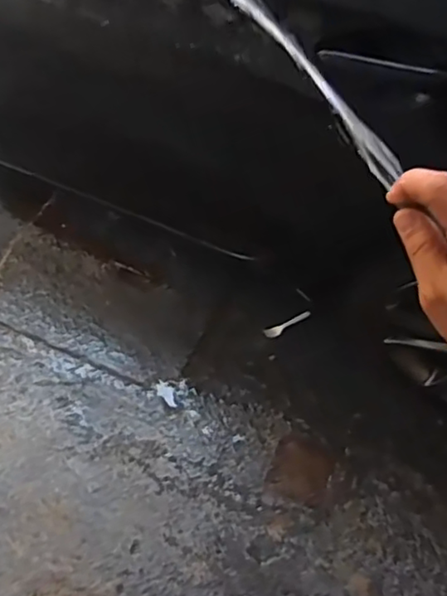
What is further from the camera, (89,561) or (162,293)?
(162,293)

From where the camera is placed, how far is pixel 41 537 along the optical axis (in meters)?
1.352

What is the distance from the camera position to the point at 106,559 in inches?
52.53

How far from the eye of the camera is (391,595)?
50.59 inches

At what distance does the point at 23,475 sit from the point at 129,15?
1103 mm

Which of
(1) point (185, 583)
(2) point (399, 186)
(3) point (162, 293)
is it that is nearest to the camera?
(2) point (399, 186)

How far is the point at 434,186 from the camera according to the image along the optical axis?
361 millimetres

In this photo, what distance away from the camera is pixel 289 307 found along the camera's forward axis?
1.571m

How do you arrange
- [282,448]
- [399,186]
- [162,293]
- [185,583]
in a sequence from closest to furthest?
[399,186], [185,583], [282,448], [162,293]

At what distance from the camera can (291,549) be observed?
1.331 metres

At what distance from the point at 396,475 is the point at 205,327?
23.01 inches

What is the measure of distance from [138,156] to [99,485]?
839 millimetres

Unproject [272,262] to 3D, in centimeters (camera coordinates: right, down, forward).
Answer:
(12.4, -8.8, 157.5)

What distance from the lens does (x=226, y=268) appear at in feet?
5.316

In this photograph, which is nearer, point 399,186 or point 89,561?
point 399,186

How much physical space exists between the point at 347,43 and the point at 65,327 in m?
1.000

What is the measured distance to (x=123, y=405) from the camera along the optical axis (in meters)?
1.497

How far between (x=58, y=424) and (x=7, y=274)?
45.5cm

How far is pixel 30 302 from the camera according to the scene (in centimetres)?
163.9

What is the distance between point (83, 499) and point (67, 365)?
1.091ft

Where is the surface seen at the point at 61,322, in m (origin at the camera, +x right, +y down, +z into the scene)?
(-0.420, 0.064, 1.612)

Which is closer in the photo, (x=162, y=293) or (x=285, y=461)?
(x=285, y=461)

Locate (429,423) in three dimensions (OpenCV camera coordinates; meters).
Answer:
(0.486, 0.296, 1.453)
